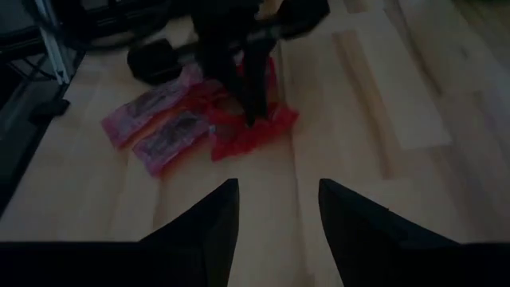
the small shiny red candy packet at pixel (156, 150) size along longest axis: 7.9 centimeters.
